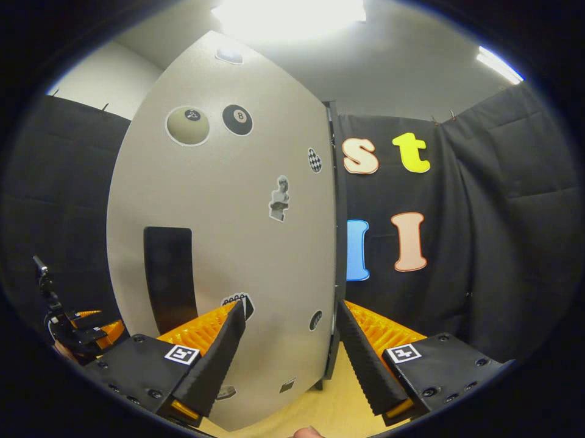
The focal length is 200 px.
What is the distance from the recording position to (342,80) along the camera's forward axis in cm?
106.5

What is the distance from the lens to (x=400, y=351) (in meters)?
0.061

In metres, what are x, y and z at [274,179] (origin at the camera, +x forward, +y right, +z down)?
(0.250, -0.023, -0.059)

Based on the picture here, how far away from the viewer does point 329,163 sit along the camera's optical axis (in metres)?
0.385

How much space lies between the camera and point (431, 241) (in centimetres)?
79.5

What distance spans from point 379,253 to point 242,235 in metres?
0.792

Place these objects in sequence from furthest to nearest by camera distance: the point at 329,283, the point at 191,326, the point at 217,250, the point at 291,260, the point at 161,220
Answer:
1. the point at 329,283
2. the point at 291,260
3. the point at 217,250
4. the point at 161,220
5. the point at 191,326

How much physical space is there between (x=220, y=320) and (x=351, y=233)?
81.5 cm

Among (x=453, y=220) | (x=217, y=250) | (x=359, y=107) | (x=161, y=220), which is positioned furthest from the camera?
(x=359, y=107)

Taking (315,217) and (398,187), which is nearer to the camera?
(315,217)

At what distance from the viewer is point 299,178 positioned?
0.295m

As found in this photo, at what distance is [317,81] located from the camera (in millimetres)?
1120

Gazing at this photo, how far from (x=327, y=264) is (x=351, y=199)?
64.3 centimetres

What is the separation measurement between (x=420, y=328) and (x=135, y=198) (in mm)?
1207

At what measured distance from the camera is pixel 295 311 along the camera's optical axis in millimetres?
267

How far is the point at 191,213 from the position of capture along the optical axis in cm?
15.6

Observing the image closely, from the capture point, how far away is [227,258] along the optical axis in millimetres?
185

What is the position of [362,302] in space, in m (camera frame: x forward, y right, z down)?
(0.807, 0.332, 0.440)

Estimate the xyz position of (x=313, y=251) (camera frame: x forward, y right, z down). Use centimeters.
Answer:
(31.2, 3.4, 6.0)

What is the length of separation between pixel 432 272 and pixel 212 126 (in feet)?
3.487

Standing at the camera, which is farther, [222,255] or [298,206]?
[298,206]

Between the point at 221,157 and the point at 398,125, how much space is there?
1239mm

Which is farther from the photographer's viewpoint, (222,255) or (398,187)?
(398,187)
